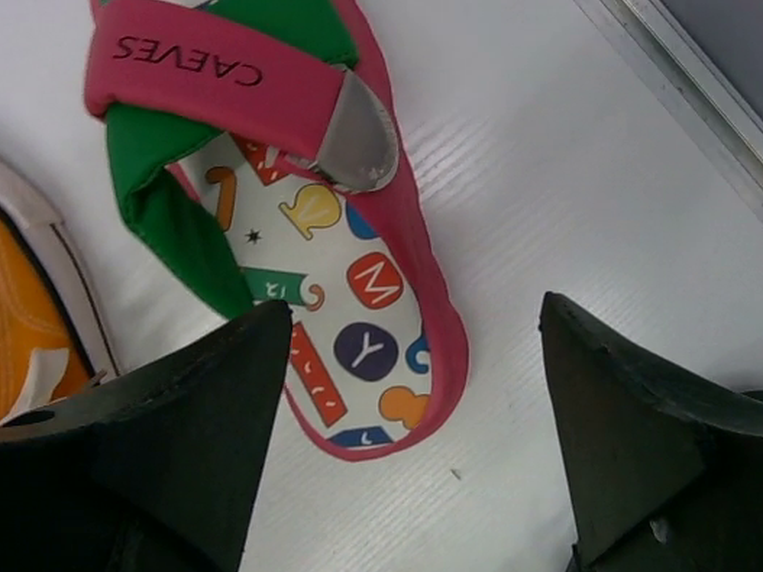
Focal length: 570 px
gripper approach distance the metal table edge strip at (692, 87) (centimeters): 15.6
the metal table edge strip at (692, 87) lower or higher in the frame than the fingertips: higher
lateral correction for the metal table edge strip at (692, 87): right
